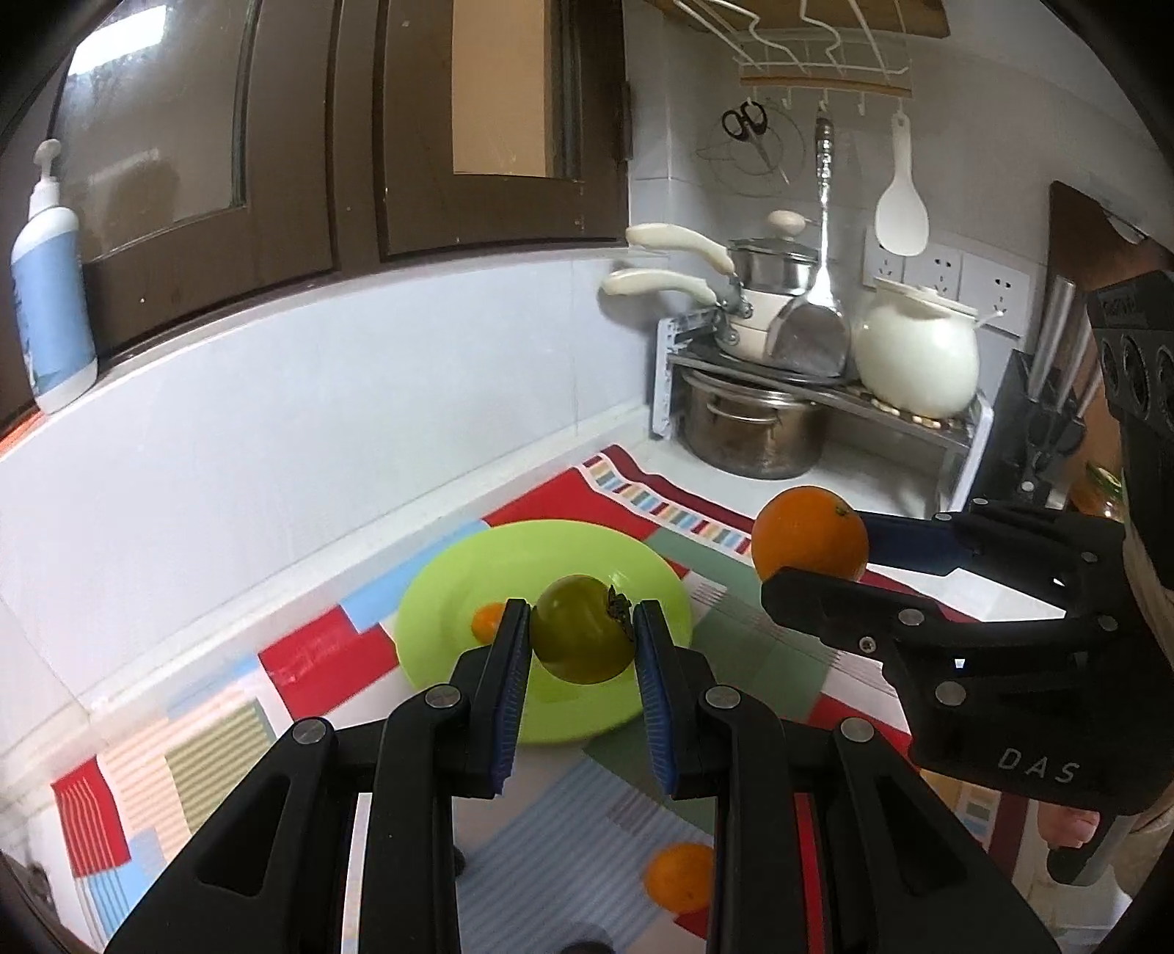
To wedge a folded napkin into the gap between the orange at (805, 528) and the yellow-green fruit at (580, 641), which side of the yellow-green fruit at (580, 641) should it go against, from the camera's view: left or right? Right
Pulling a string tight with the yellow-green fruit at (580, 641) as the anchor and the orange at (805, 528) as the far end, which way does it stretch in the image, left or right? Right
